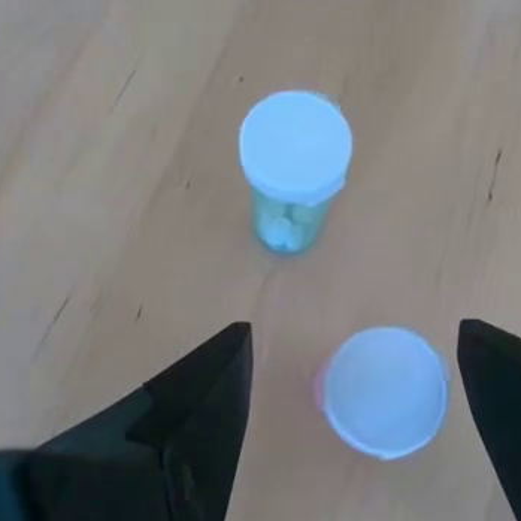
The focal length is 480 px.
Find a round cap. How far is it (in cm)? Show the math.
Position in the image: (294, 130)
Endpoints: (239, 147), (351, 147)
Size in pixels = 351 - 239 = 112 px
Physical size ≈ 2.6 cm
Distance = focal length * physical size / size in pixels = 480 * 2.6 / 112 = 11.1 cm
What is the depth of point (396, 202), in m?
0.176
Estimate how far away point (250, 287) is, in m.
0.163
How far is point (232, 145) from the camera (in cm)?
17.6
